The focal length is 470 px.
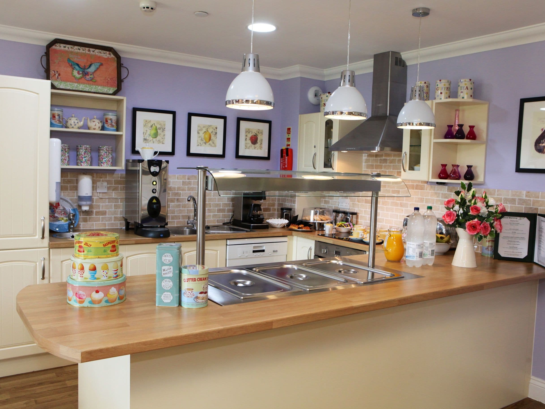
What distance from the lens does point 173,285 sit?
1.85 meters

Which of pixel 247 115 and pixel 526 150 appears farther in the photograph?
pixel 247 115

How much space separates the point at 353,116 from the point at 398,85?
1.75 metres

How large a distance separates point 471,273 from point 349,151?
184 cm

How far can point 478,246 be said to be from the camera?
363 cm

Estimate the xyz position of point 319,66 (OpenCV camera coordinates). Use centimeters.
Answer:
(48, -141, 477)

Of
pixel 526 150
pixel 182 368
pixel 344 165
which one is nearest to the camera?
pixel 182 368

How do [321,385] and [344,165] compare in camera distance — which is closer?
[321,385]

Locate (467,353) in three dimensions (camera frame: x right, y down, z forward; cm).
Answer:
(115, 88, 276)

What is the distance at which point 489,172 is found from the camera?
3561mm

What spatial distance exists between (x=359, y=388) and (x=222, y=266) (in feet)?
7.21

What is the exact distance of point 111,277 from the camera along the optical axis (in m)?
1.85

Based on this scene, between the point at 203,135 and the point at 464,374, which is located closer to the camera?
the point at 464,374

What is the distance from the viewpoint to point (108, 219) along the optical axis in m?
4.25

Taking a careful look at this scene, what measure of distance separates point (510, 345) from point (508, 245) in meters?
0.67

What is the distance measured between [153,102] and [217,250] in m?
1.54

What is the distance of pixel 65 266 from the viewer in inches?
137

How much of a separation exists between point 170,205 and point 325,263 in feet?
7.09

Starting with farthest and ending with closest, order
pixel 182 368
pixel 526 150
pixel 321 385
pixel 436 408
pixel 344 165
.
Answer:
pixel 344 165 → pixel 526 150 → pixel 436 408 → pixel 321 385 → pixel 182 368

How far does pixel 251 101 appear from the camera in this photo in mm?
2140

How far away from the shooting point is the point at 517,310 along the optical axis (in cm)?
312

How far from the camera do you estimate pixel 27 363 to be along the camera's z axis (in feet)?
11.3

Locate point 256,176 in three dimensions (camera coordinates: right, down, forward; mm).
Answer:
(-70, -118, 2002)
